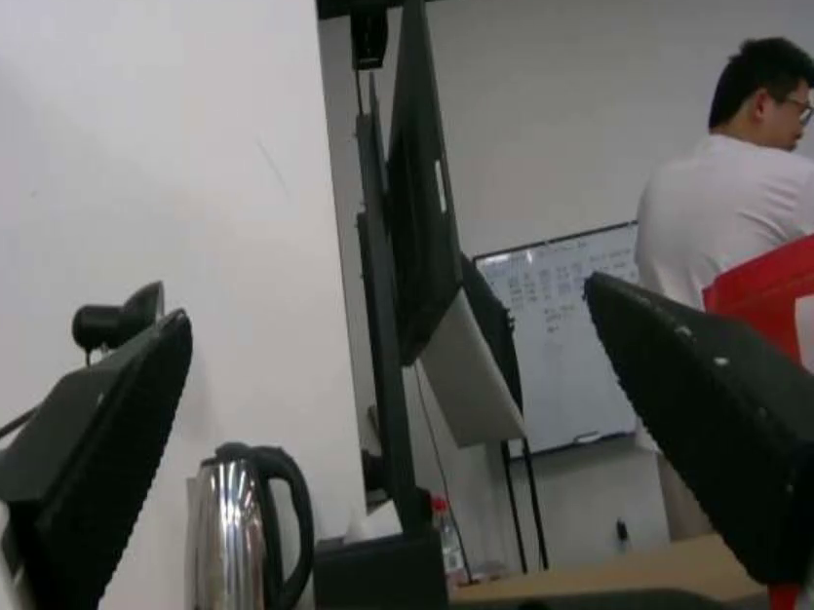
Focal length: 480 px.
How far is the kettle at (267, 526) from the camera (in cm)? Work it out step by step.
Actual span ~ 21.6 cm
Opposite edges: (187, 526), (313, 526)
Span in the image = 313 - 187 = 126 px
Depth = focal length * actual span / span in the image = 480 * 21.6 / 126 = 82.3 cm
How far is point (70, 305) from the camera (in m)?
1.028
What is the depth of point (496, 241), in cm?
302.9
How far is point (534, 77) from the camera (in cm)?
323.4
